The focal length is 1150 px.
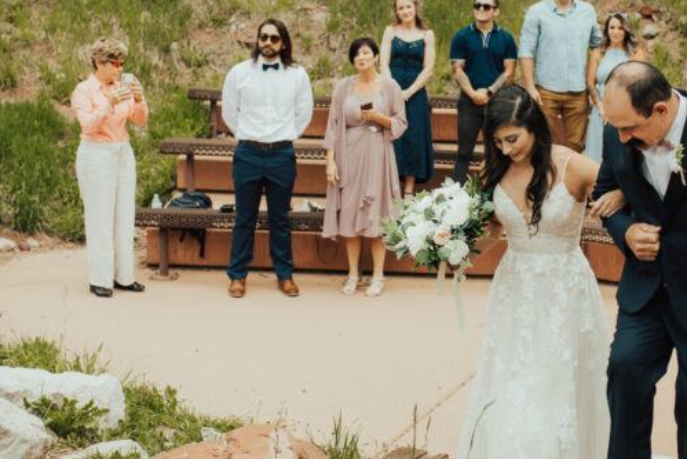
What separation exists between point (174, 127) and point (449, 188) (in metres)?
7.52

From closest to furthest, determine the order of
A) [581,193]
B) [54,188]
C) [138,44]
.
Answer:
[581,193] < [54,188] < [138,44]

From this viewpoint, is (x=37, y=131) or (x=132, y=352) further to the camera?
(x=37, y=131)

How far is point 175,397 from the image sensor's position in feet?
21.1

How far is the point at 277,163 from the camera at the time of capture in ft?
28.7

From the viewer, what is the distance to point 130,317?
26.8 ft

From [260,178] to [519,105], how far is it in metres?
4.30

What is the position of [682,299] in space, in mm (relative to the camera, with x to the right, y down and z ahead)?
(1284, 270, 4257)

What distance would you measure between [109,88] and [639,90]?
17.7 ft

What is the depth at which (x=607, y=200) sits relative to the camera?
4392 mm

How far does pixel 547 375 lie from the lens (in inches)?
185

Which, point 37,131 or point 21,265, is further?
point 37,131

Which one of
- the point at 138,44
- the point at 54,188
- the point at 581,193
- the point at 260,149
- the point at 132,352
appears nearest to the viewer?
the point at 581,193

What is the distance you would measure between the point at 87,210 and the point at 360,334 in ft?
7.63

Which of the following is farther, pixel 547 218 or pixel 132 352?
pixel 132 352

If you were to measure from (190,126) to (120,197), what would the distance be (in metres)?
3.48

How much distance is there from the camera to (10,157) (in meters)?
11.4

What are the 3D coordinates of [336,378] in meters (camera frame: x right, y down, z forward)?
(-0.03, 0.88, 6.89)

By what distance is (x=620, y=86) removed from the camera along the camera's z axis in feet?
13.3

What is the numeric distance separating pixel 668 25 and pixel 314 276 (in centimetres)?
689

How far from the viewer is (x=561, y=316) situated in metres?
4.76

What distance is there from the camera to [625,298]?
175 inches

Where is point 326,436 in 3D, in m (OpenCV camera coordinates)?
(-0.08, 1.04, 5.92)
